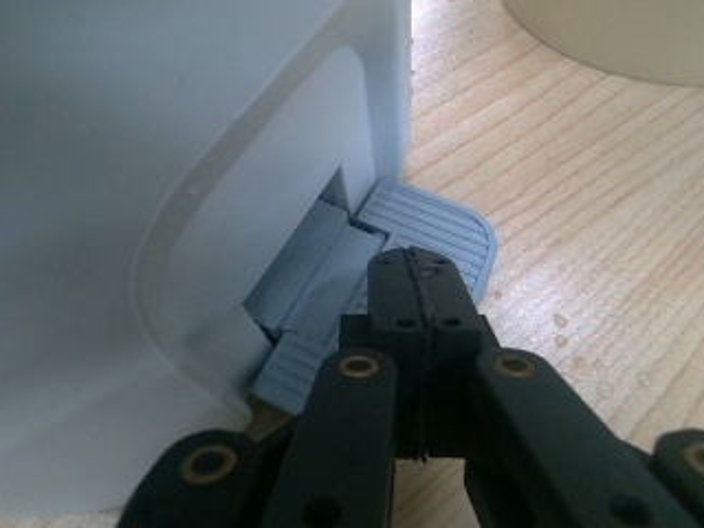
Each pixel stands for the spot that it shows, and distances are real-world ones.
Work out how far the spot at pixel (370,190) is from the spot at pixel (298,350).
5.0 cm

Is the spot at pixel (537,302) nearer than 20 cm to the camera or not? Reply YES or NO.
YES

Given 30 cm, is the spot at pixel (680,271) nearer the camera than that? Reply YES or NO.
YES

